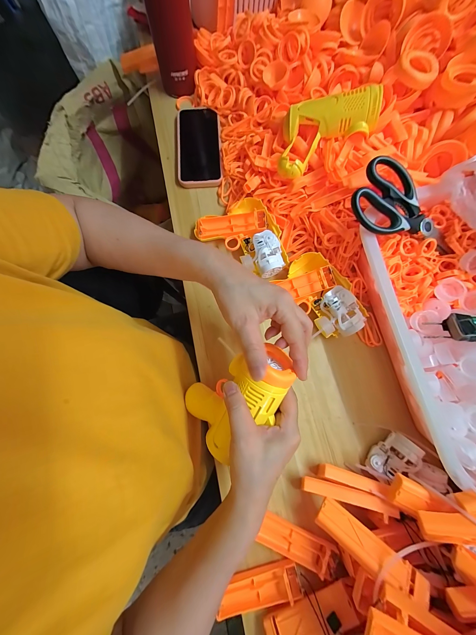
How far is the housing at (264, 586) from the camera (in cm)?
28.0
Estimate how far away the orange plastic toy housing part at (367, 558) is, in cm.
24.7
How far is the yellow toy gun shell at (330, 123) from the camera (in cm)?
32.6
